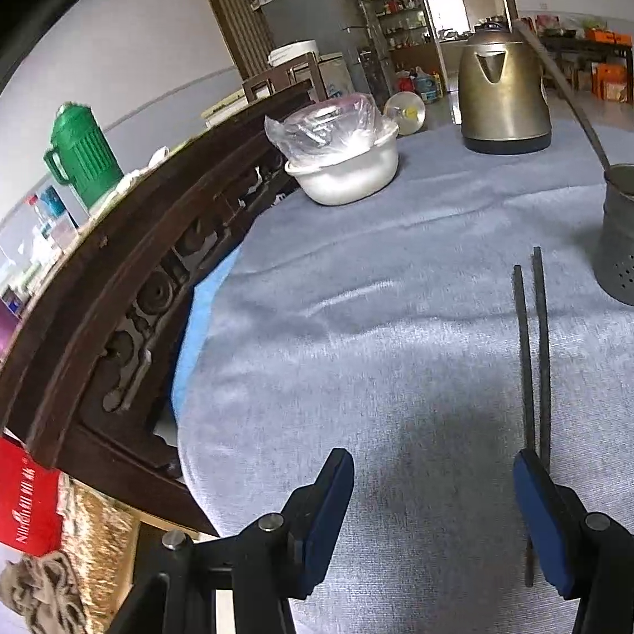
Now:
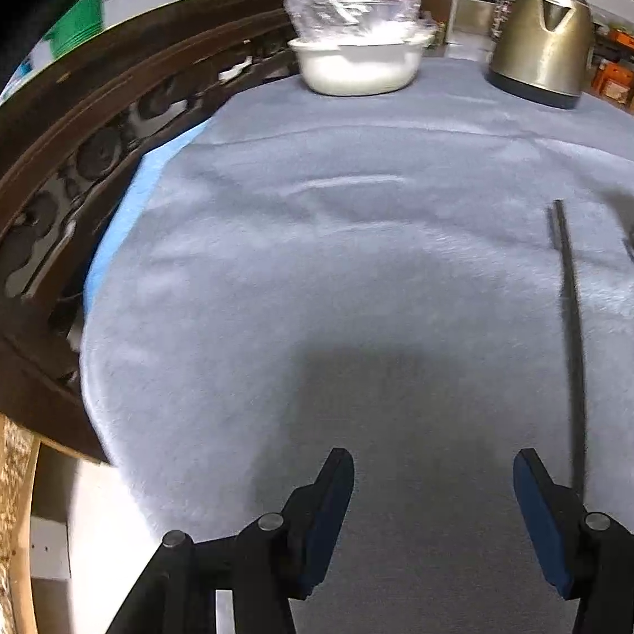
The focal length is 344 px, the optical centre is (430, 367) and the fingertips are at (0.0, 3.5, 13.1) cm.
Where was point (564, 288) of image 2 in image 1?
[521, 348]
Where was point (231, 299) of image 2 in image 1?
[279, 404]
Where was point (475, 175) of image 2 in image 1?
[448, 261]
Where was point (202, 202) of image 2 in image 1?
[247, 330]
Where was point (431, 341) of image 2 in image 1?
[416, 417]
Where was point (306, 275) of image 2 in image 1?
[326, 380]
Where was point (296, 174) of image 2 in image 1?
[311, 297]
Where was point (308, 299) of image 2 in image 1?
[330, 398]
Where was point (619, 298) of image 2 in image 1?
[577, 340]
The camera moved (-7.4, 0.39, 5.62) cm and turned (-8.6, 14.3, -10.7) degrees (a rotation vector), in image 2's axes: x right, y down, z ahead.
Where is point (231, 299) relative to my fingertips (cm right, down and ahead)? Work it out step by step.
Match in image 1: (279, 404)
Lens distortion: too large to triangulate
Estimated depth ≈ 17.3 cm
Right of the camera ≈ -11.6 cm
Down from the camera ≈ -4.0 cm
From the fingertips = (right, down, depth) − fingertips = (-11.6, -4.0, 17.3) − (0.0, 3.5, 13.1) = (-11.6, -7.5, 4.2) cm
Between the fingers? no
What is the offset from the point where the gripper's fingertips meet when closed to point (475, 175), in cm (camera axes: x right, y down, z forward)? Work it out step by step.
Match in image 1: (448, 261)
Lens distortion: noticeable, but triangulation still works here
Without the rotation = (448, 261) rotated by (8.6, -14.3, 10.7) degrees = (386, 197)
Disparity in x = 386 − 475 = -89 px
Pixels from centre = 386 − 430 = -44 px
Depth = (focal length × move right − pixels from centre × move ahead) / disparity = (344 × (-7.4) − (-44) × 5.62) / (-89) = (-2545.6 − (-247.28)) / (-89) = -2298.32 / (-89) = 25.8 cm
Right of the camera ≈ 3.9 cm
Down from the camera ≈ -16.4 cm
From the fingertips = (right, down, depth) − fingertips = (3.9, -16.4, 25.8) − (0.0, 3.5, 13.1) = (3.9, -19.9, 12.7) cm
Between the fingers? no
